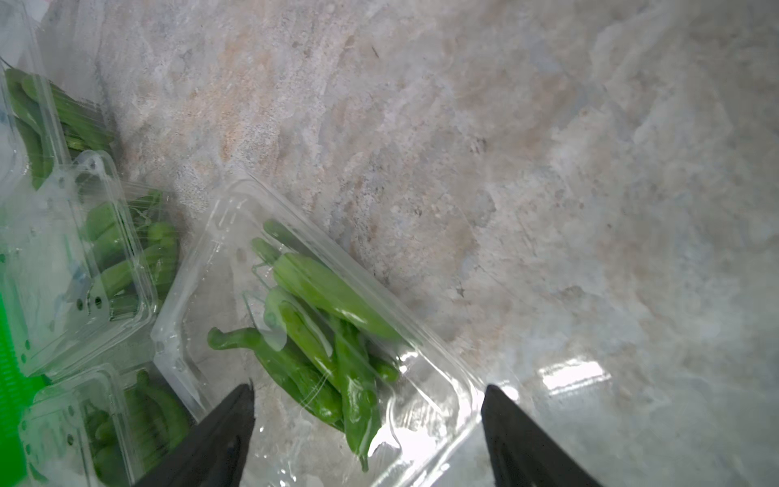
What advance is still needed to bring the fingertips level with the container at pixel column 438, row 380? Approx. 6.2 cm.
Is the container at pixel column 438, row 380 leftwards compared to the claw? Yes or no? no
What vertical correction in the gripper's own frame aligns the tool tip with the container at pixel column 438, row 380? Down 6.8 cm.
